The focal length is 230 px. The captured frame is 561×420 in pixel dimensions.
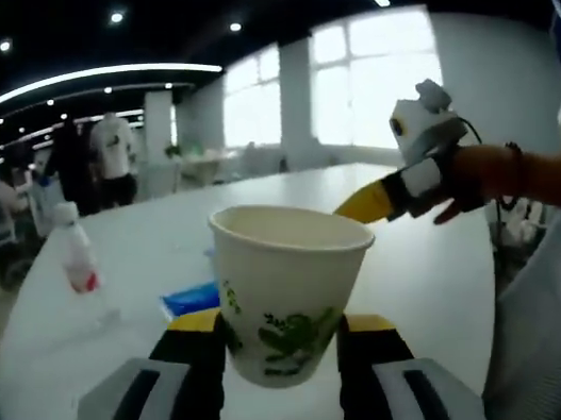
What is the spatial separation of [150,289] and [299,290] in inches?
13.59

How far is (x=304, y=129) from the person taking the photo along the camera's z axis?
3034mm

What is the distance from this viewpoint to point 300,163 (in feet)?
5.470

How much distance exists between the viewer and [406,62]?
174.9cm

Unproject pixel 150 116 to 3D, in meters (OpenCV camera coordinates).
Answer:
(-3.167, -2.315, 4.525)

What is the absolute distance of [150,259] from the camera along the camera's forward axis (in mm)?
407

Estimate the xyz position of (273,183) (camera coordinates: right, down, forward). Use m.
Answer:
(-0.038, -0.138, 1.163)

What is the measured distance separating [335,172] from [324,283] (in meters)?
1.473

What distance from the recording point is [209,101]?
4748 millimetres

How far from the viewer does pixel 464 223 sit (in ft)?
1.727

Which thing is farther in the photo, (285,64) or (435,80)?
(285,64)

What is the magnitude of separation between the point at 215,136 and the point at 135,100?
257.5cm

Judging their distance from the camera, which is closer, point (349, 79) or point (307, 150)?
point (307, 150)

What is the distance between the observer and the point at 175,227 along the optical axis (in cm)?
58.8

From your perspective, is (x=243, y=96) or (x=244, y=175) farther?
(x=243, y=96)

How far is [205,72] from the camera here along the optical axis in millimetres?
4695

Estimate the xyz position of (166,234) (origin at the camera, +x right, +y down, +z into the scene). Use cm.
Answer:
(-29.8, 6.3, 53.5)

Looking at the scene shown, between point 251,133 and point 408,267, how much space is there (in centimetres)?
397.9

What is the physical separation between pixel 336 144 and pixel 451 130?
2756 millimetres

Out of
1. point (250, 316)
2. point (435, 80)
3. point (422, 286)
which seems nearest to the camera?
point (250, 316)

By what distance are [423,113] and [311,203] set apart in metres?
0.612

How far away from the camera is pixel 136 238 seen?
1.675 feet

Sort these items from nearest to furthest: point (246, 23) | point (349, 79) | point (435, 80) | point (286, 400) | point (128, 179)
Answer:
point (286, 400), point (435, 80), point (128, 179), point (349, 79), point (246, 23)
